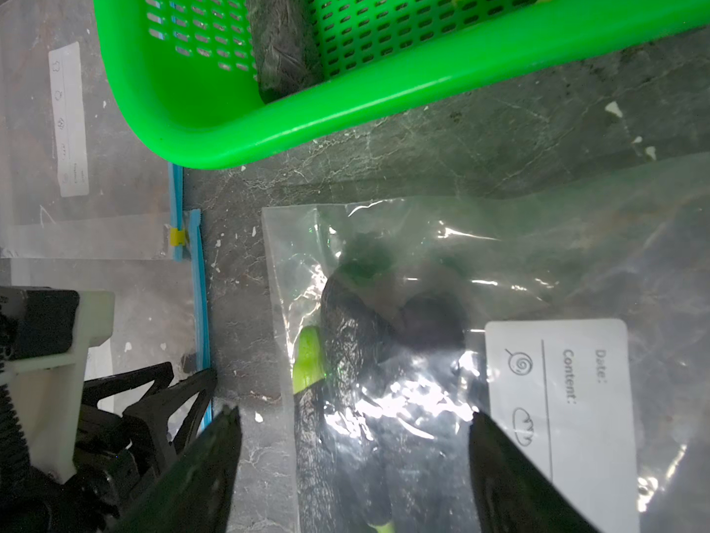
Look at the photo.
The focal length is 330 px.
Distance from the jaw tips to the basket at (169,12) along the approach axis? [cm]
Around 13.3 centimetres.
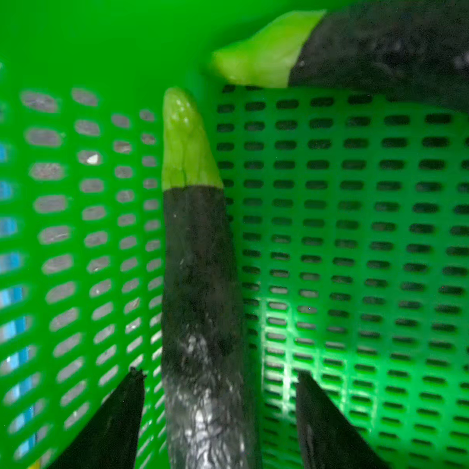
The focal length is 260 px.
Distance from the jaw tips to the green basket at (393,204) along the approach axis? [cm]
Around 2.5 centimetres.
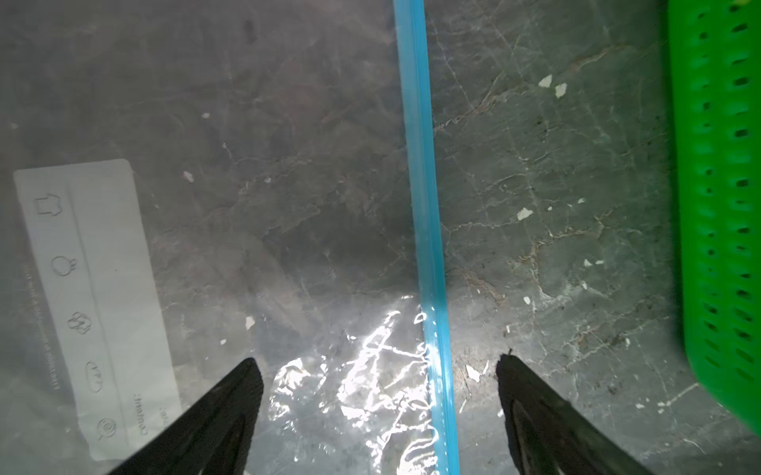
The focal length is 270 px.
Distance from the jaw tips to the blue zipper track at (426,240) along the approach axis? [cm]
Around 4.2 centimetres.
